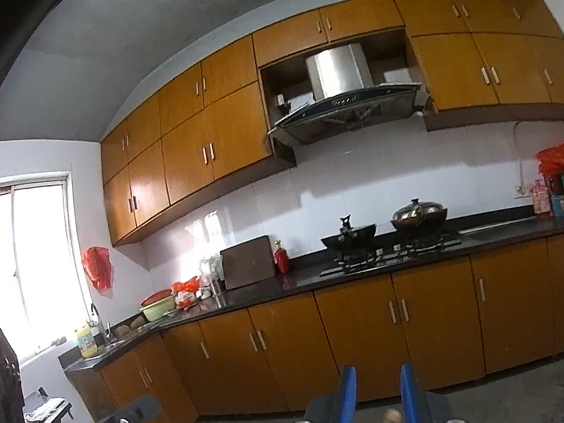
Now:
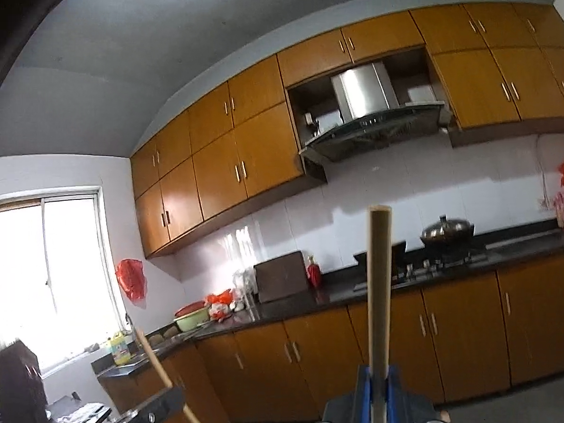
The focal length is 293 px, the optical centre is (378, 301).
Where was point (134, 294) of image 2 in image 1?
[100, 283]
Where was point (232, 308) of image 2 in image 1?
[199, 296]
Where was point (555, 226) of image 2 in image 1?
[532, 213]
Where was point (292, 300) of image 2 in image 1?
[258, 286]
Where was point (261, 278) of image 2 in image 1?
[228, 264]
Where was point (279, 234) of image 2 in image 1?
[247, 219]
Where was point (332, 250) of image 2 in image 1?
[300, 235]
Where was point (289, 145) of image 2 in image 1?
[258, 126]
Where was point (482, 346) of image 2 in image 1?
[455, 334]
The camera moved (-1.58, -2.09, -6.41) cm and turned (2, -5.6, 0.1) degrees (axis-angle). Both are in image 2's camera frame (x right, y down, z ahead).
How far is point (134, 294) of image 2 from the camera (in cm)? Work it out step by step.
In image 1: (100, 283)
Lens distortion: too large to triangulate
Depth: about 166.2 cm
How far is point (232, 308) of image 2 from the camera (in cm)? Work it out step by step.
In image 1: (199, 296)
Lens distortion: too large to triangulate
Depth: about 207.8 cm
